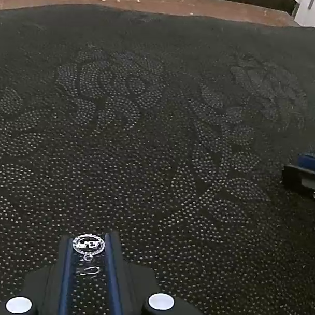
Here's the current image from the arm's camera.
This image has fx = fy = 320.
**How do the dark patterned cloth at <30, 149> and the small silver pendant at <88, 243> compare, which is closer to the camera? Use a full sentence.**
For the dark patterned cloth at <30, 149> versus the small silver pendant at <88, 243>, closer to the camera is the small silver pendant.

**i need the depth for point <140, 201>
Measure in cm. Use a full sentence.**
In camera coordinates, point <140, 201> has a depth of 19.3 cm.

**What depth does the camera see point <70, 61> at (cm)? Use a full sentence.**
From where the picture was taken, point <70, 61> is about 26.5 cm away.

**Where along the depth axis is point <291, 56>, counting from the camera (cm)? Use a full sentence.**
The camera is separated from point <291, 56> by 36.4 cm.

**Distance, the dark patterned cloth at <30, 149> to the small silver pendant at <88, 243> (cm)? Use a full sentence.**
The real-world distance between the dark patterned cloth at <30, 149> and the small silver pendant at <88, 243> is approximately 10.8 cm.

